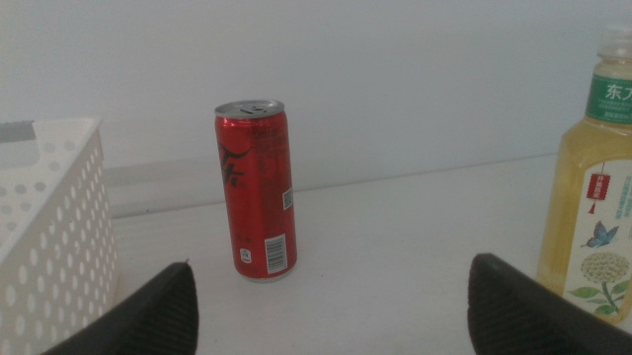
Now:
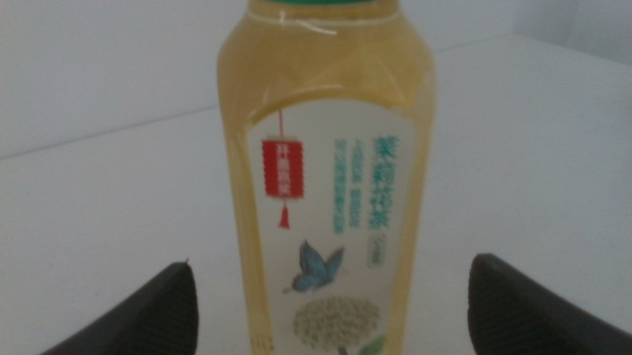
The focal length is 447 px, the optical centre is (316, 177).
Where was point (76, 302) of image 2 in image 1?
[419, 261]
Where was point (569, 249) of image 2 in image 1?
out of view
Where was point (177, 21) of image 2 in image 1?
[453, 113]
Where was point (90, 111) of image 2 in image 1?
[391, 164]
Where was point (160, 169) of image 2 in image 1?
[438, 204]
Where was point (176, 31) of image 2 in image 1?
[451, 119]
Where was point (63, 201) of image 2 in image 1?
[389, 213]
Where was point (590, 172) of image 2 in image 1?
out of view
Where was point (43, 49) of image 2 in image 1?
[380, 126]
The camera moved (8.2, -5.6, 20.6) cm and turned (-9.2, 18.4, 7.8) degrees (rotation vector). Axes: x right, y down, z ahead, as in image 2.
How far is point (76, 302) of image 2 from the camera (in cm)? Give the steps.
Same point in image 1: (419, 261)
Lens distortion: small
With the camera's turn undone = (419, 261) rotated by (9.2, -18.4, -7.8) degrees = (278, 182)
Parallax in x = 278 - 76 = 202 px
Pixels from centre = 278 - 316 = -38 px
Depth = (focal length × move right - pixels from centre × move ahead) / parallax = (447 × 8.2 - (-38) × 20.6) / 202 = (3665.4 - (-782.8)) / 202 = 4448.2 / 202 = 22.0 cm
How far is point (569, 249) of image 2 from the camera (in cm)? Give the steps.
Same point in image 1: out of view, so can't triangulate
Depth by eye ≈ 25.5 cm
